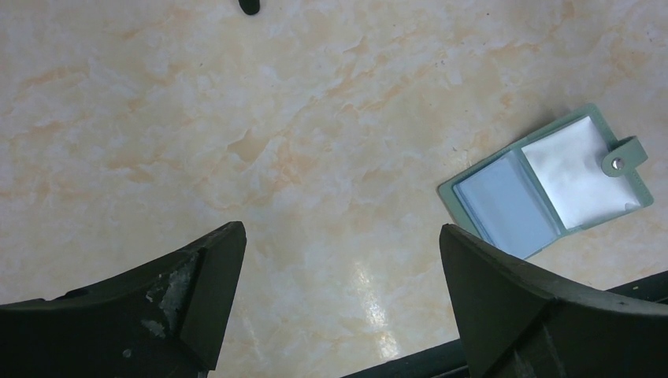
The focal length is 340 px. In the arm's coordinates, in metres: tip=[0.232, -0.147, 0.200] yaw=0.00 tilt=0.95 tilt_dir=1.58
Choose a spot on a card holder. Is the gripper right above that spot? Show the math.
Card holder: pixel (558, 184)
Where the gripper would land: (340, 224)
Gap right in the image ≈ 0.204 m
Gap up in the image ≈ 0.038 m
Image right, in the arm's axes = (cos(yaw), sin(yaw)) = (cos(0.00), sin(0.00)) = (1.000, 0.000)
Image up, in the arm's axes = (-sin(yaw), cos(yaw)) = (0.000, 1.000)
Move = gap right · image right + gap up · image up = 0.204 · (1.000, 0.000) + 0.038 · (0.000, 1.000) = (0.204, 0.038) m
New position = tip + move = (0.232, -0.147) + (0.204, 0.038) = (0.436, -0.109) m
Length of the move = √(0.204² + 0.038²) = 0.208 m
Lined up (within 0.02 m)? 0.208 ≥ 0.02, so no
